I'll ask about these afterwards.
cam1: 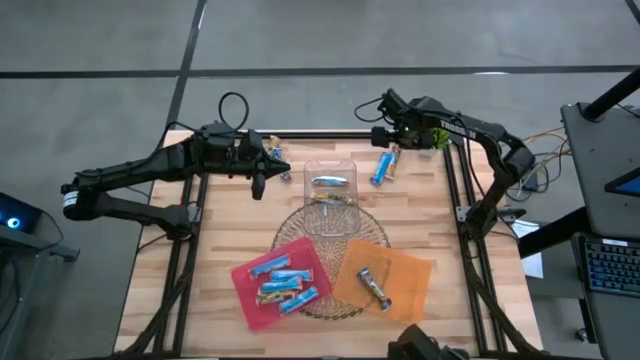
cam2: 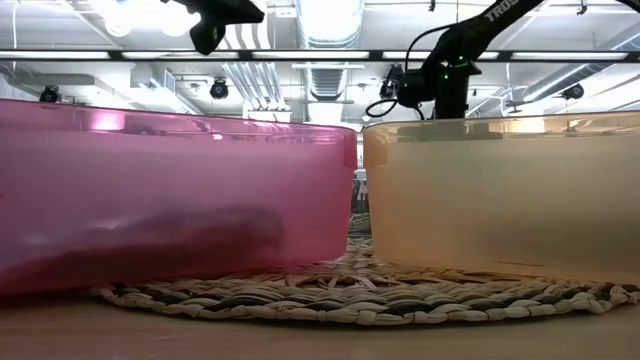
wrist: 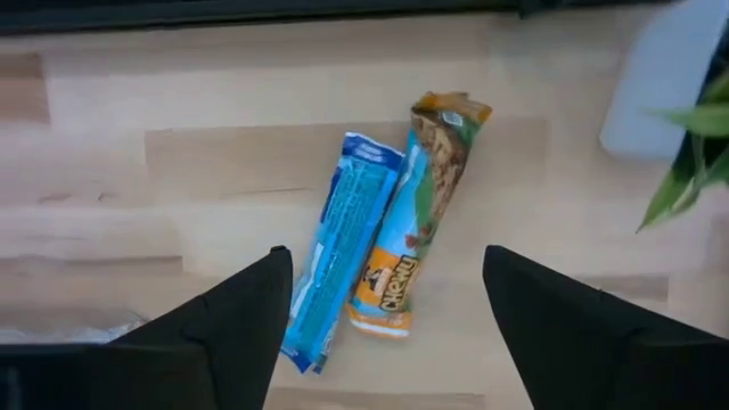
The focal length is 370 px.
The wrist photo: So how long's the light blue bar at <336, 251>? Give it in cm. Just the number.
13.6
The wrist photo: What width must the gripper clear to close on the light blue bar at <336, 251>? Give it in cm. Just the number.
2.7
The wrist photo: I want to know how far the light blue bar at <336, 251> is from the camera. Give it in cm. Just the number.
19.1
